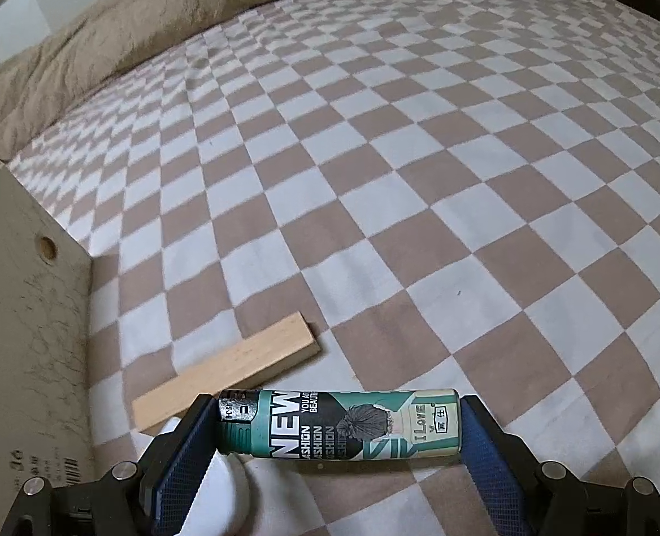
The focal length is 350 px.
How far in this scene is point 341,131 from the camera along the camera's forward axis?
0.242 meters

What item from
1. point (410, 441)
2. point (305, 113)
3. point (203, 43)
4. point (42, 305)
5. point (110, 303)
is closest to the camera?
point (410, 441)

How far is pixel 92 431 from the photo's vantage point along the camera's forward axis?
0.486 feet

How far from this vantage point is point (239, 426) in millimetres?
100

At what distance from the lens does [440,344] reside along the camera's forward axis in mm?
138

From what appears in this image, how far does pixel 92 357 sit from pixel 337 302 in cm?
15.8

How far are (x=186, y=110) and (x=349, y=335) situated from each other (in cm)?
32.3

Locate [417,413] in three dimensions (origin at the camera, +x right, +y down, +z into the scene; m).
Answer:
(0.028, 0.045, 0.101)

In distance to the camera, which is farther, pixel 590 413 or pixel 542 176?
pixel 542 176

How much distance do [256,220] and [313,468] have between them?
0.143 m

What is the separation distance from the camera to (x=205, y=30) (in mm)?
579

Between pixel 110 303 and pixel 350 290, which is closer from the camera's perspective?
pixel 350 290

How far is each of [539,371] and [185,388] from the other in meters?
0.154

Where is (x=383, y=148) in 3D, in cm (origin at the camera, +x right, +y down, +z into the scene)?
(3.5, -8.0, 22.0)

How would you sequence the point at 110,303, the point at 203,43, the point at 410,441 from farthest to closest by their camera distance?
the point at 203,43 → the point at 110,303 → the point at 410,441

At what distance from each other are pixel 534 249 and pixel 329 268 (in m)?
0.104

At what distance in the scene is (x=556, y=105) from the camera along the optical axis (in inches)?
8.57

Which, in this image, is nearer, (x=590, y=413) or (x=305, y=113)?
(x=590, y=413)

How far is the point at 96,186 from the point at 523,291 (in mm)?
380

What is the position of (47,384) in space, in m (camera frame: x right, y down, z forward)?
(-0.153, 0.057, 0.134)

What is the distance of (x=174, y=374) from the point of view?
0.156 m

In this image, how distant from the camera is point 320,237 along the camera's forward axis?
18.7cm

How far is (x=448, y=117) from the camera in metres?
0.228
